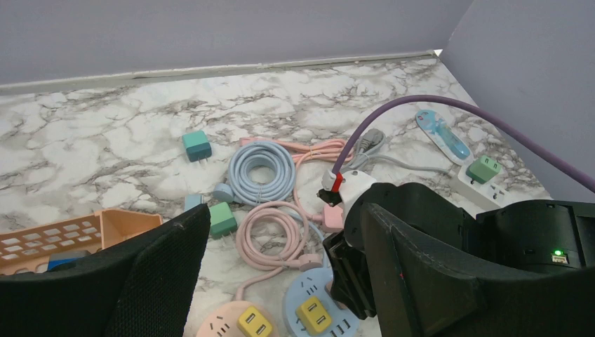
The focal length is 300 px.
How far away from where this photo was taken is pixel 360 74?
76.4 cm

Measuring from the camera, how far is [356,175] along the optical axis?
33.9cm

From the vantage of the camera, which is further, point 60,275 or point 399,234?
point 399,234

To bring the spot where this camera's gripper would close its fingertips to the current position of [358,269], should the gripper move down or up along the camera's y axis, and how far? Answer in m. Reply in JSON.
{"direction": "down", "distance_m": 0.082}

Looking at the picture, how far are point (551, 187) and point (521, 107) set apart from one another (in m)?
0.202

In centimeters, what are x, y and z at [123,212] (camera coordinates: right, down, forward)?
(-23.3, 5.3, 39.8)

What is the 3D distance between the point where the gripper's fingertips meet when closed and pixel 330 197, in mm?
176

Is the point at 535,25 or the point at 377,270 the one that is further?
the point at 535,25

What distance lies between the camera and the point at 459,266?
7.3 centimetres

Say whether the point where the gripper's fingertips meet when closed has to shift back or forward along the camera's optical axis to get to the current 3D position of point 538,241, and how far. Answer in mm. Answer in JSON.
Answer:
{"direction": "forward", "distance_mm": 45}

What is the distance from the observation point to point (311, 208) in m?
0.537

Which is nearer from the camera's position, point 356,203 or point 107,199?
point 356,203

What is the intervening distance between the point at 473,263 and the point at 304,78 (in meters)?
0.684

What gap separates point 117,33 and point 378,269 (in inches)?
25.40

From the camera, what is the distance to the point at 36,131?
515 mm

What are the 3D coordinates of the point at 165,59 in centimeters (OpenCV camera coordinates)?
(-28.4, -23.8, 63.5)

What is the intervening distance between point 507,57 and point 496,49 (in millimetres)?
40

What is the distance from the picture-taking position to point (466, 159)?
2.176 feet

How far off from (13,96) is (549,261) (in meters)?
0.785

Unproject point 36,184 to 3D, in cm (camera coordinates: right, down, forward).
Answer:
(-41.0, 2.0, 46.8)

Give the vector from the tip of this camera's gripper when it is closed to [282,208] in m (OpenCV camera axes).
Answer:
(-0.024, 0.043, 0.376)

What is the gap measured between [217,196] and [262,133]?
0.171 m

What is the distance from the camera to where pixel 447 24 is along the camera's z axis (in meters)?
0.833

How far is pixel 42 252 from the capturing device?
1.324ft

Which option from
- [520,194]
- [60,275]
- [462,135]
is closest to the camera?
[60,275]

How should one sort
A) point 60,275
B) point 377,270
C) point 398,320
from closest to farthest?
point 60,275
point 398,320
point 377,270

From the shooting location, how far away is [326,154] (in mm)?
588
